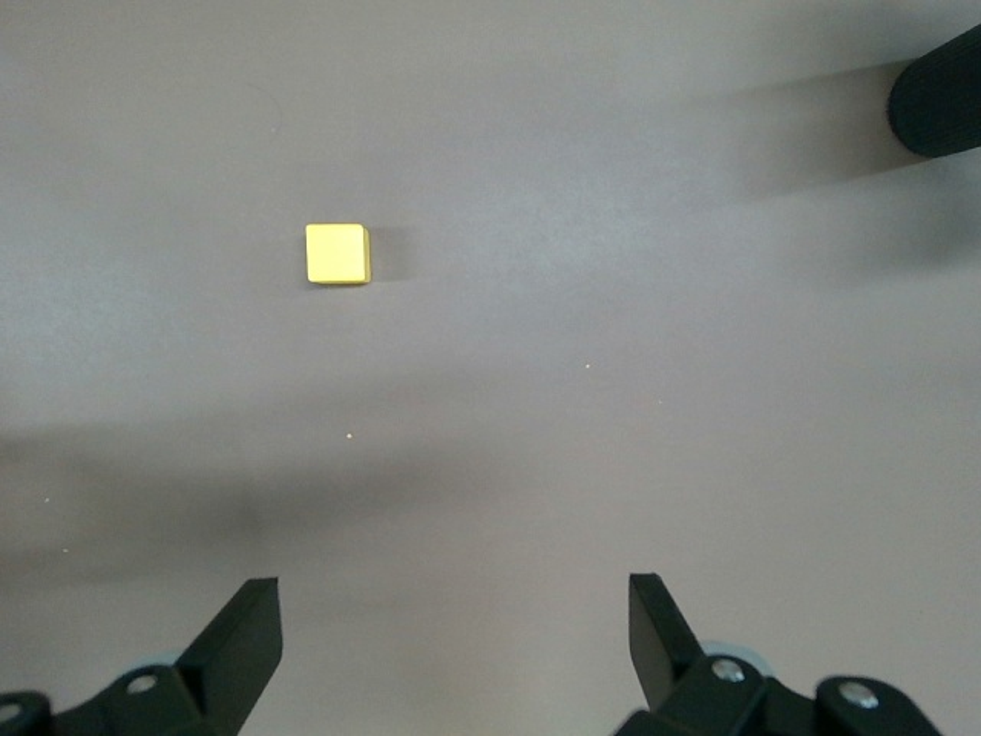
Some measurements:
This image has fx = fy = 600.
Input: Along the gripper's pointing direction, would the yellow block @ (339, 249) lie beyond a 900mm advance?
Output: No.
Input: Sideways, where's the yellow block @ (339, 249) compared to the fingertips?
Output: Should be 12.1cm left.
